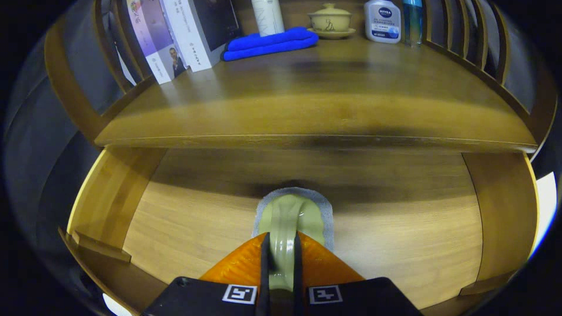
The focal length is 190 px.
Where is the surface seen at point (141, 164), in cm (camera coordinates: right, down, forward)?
(-21.4, 1.0, 24.0)

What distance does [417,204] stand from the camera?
16.6cm

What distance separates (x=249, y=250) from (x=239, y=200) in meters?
0.11

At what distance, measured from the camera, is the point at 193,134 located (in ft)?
0.41

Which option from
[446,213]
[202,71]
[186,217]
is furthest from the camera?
[202,71]

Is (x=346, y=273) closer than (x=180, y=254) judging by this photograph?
Yes

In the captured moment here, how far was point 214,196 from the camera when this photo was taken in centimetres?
22.0

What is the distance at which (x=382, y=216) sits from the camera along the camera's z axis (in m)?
0.17

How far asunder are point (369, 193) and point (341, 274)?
0.13 m

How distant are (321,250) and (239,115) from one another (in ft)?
0.38

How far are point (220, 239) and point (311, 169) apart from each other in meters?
0.14

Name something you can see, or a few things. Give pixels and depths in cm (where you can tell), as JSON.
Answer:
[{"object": "blue cloth", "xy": [270, 42], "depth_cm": 21.7}, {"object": "worktop", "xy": [317, 98], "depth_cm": 13.0}, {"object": "pale green spoon", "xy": [291, 221]}, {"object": "open drawer", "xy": [411, 245], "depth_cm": 13.9}]

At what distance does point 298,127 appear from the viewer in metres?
0.11

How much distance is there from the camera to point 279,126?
0.11 meters

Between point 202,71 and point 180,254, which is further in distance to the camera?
point 202,71

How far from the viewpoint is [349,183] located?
20.1 centimetres

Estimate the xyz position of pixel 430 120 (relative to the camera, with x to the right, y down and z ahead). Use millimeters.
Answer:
(98, -28, 97)

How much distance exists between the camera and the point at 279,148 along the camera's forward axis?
11.3 centimetres
